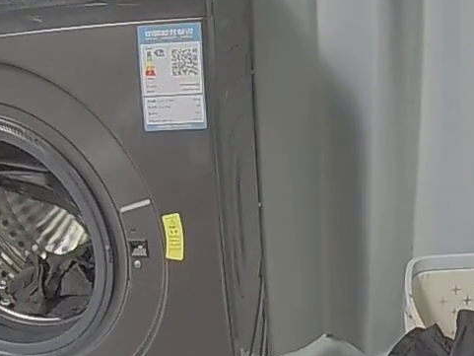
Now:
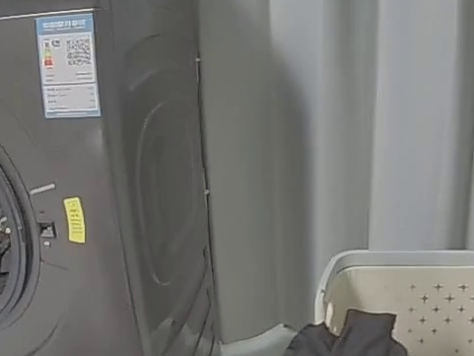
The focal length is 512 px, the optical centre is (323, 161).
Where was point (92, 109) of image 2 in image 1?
[197, 122]
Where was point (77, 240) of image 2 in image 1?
[174, 257]
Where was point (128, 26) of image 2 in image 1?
[222, 35]
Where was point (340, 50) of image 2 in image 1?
[391, 61]
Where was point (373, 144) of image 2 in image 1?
[419, 152]
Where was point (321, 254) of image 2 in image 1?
[378, 262]
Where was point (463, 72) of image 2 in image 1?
out of view
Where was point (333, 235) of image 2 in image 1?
[385, 243]
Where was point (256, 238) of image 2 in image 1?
[305, 249]
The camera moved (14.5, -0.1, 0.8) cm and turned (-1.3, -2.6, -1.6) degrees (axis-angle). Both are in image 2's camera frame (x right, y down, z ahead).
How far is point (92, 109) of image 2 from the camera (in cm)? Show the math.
Same point in image 1: (197, 122)
Lens distortion: too large to triangulate
Depth by eye ≈ 53.0 cm
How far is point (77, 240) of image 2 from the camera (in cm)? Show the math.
Same point in image 1: (174, 257)
Lens distortion: too large to triangulate
Depth by eye ≈ 57.4 cm
